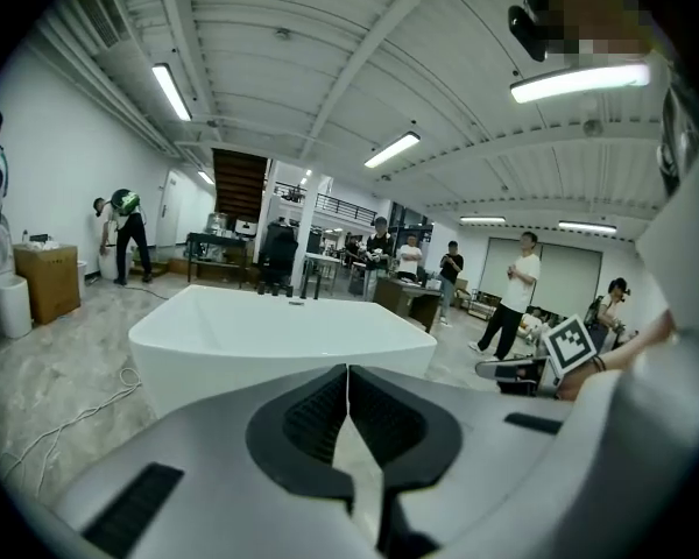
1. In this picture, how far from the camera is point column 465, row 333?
Around 299.7 cm.
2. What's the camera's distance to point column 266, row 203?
Looks like 362.8 cm.
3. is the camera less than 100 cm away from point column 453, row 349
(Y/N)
N
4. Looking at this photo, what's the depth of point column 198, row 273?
The camera is 279.7 cm from point column 198, row 273.
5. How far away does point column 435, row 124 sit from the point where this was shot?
174.2 cm from the camera.
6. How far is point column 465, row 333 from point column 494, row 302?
They're about 291.4 cm apart.
